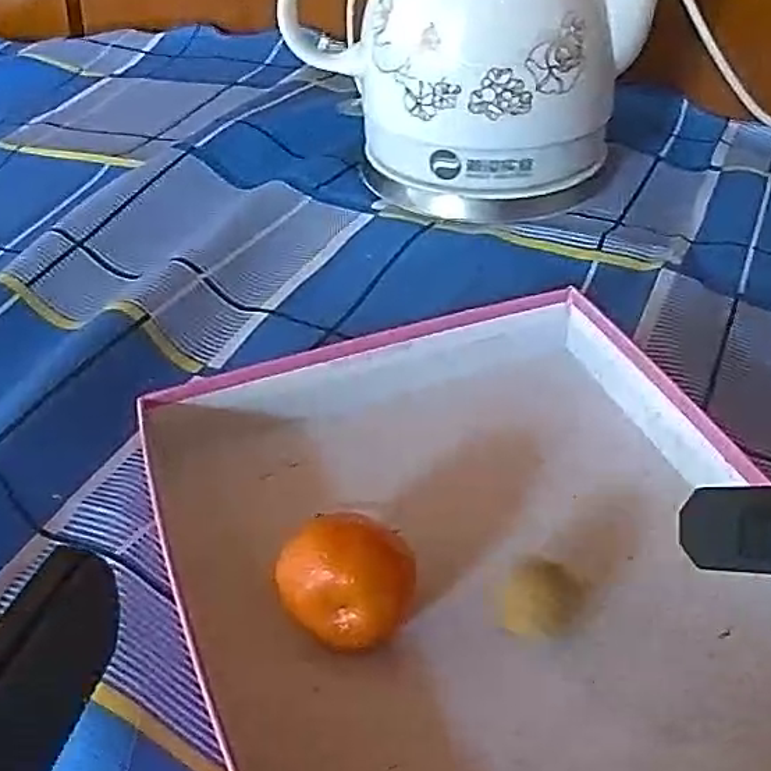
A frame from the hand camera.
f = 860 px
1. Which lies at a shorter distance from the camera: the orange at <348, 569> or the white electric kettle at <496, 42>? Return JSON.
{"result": "orange"}
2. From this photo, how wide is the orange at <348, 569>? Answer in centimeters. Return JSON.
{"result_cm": 4.1}
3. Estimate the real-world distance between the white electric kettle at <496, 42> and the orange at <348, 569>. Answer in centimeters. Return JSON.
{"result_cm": 29.3}
